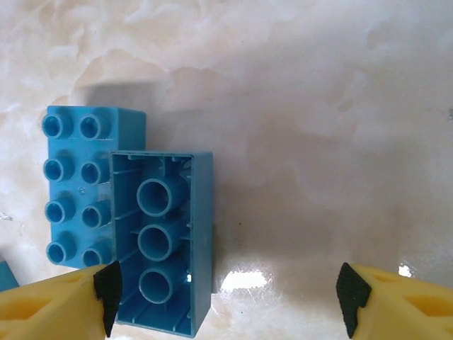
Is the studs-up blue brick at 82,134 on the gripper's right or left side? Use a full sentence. With the gripper as reference, the studs-up blue brick at 82,134 sits to the left.
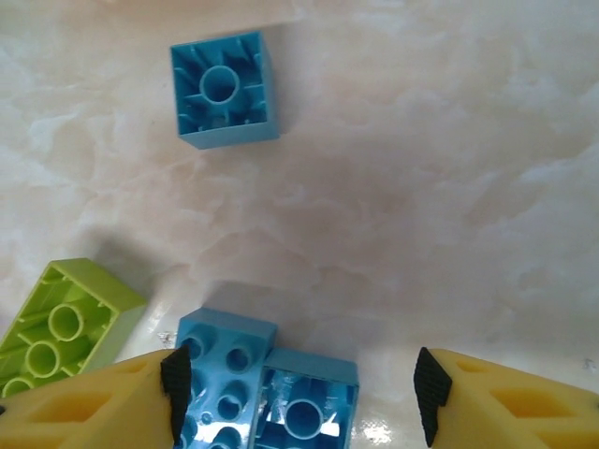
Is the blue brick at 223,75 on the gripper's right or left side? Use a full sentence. With the gripper as reference, the blue brick at 223,75 sits to the left.
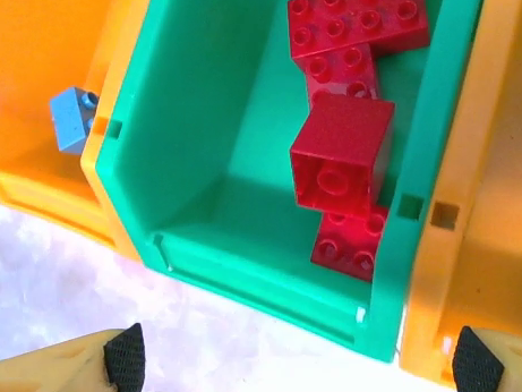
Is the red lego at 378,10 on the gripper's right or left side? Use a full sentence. With the gripper as reference, the red lego at 378,10 sits to the right.
